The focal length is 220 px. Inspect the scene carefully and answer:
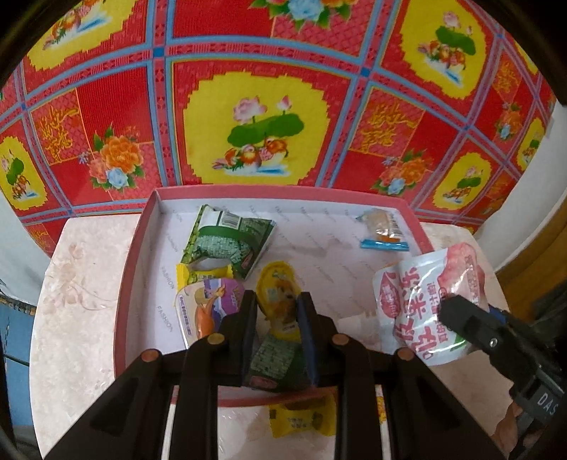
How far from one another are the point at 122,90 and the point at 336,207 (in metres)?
0.23

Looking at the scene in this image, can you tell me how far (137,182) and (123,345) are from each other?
0.14 metres

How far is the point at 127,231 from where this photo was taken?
0.18 meters

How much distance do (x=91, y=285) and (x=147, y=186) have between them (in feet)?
0.36

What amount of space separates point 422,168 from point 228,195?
8.64 inches

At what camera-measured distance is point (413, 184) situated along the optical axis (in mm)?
229

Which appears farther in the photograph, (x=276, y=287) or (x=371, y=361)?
(x=276, y=287)

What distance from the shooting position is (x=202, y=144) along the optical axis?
15.9 cm

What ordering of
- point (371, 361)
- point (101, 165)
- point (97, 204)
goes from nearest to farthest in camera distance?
point (371, 361), point (101, 165), point (97, 204)

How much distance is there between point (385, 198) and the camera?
23.6 cm

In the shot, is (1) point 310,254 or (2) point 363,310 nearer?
(2) point 363,310

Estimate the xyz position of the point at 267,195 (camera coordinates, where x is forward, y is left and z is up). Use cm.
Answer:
(21.0, 1.5, 3.4)

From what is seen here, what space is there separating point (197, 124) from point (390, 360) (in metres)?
0.19

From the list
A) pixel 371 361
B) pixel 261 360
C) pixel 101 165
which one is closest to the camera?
pixel 371 361

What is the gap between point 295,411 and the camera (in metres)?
0.10

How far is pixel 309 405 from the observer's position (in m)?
0.10

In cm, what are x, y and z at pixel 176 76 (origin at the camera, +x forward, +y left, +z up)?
(10.9, 7.2, 10.8)

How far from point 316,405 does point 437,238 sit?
0.912ft

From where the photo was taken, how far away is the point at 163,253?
0.17 metres

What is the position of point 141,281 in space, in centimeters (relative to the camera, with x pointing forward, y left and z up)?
(14.1, 11.2, -4.0)

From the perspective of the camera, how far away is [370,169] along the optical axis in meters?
0.21

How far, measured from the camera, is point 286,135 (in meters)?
0.17
